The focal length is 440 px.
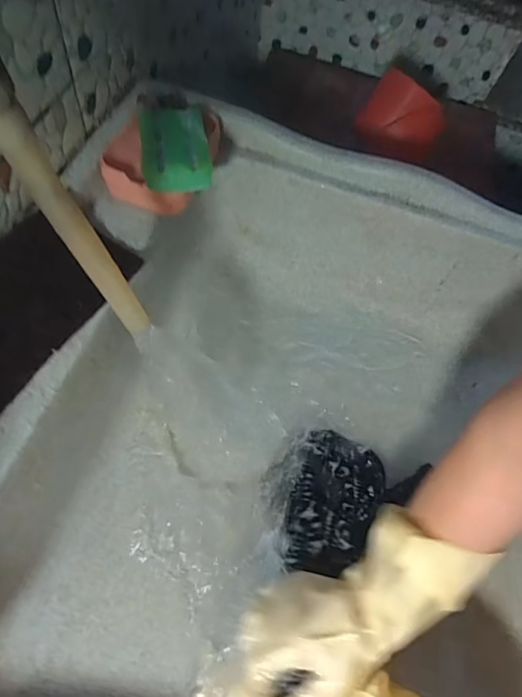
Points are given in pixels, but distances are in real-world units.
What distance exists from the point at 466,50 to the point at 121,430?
84.2cm

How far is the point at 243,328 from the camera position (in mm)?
584

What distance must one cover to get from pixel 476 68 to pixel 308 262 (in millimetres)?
545

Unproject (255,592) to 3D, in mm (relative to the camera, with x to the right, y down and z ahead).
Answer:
(-5, 230, 415)

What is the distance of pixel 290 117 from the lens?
0.73 metres

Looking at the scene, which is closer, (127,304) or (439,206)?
(127,304)

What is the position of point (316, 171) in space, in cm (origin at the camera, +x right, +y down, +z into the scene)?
(6.1, -19.6, 48.7)

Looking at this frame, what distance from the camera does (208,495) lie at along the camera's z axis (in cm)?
50.2

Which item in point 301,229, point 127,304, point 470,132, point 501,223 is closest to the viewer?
point 127,304

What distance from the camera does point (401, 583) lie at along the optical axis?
14.38 inches

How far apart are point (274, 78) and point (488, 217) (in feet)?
1.52

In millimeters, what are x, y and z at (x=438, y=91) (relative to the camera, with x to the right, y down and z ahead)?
(334, -484, 832)

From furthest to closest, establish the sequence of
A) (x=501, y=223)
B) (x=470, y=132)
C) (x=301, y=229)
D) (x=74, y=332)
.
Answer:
(x=470, y=132) → (x=301, y=229) → (x=501, y=223) → (x=74, y=332)

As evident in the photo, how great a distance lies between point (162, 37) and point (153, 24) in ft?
0.09

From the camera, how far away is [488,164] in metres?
0.85

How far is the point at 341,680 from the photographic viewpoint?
36.0cm

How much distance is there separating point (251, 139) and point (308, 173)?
0.238 feet

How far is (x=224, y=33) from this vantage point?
0.68 meters

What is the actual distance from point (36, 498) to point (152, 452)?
0.15 metres

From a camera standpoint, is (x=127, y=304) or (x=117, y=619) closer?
(x=127, y=304)

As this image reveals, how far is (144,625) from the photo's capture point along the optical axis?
0.43m

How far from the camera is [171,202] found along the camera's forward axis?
1.367 feet

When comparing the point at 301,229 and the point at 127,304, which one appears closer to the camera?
the point at 127,304
